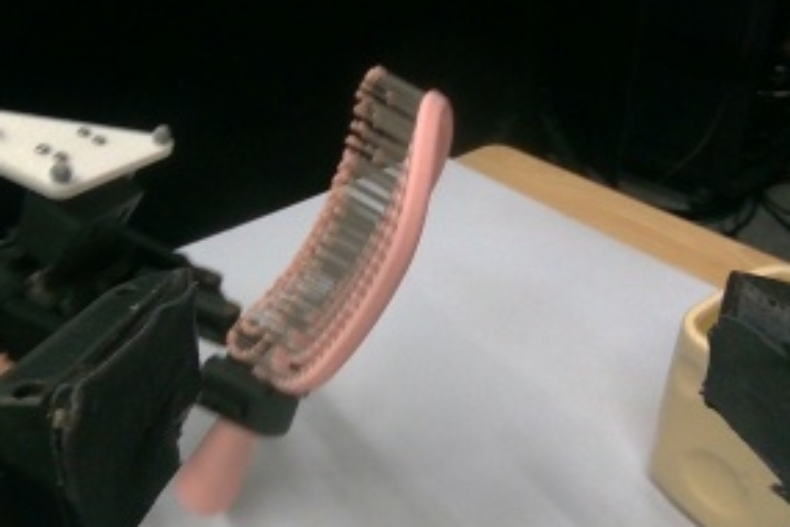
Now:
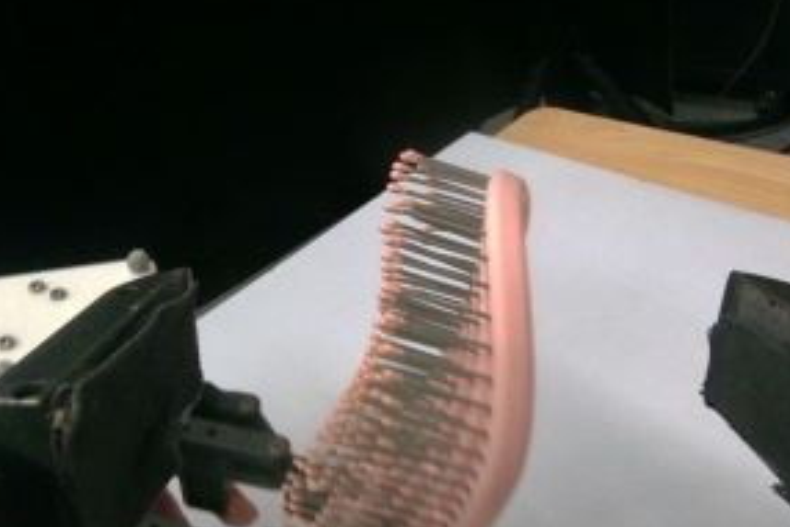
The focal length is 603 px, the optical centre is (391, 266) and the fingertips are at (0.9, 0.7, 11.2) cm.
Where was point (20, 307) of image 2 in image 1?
[71, 140]
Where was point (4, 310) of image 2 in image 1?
[59, 138]
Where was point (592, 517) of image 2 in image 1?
[462, 451]
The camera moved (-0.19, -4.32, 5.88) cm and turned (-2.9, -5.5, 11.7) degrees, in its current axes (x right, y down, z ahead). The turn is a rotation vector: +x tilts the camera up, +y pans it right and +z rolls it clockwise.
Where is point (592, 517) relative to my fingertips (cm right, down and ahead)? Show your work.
In image 1: (462, 451)
Lens distortion: small
Without the rotation = (462, 451) rotated by (2.9, 5.5, -11.7) degrees = (553, 397)
Shift in y = 397 - 517 = -120 px
Pixels from centre = 397 - 266 = 131 px
Depth = (focal length * move down - pixels from centre * move ahead) / shift = (603 * (-4.32) - 131 * 5.88) / (-120) = (-2604.96 - 770.28) / (-120) = -3375.24 / (-120) = 28.1 cm
Right of the camera: about 9.5 cm
Down from the camera: about 11.8 cm
From the fingertips = (right, down, depth) - fingertips = (9.5, 11.8, 28.1) - (0.9, 0.7, 11.2) = (8.6, 11.1, 16.9) cm
Would the fingertips close on that exact spot? no
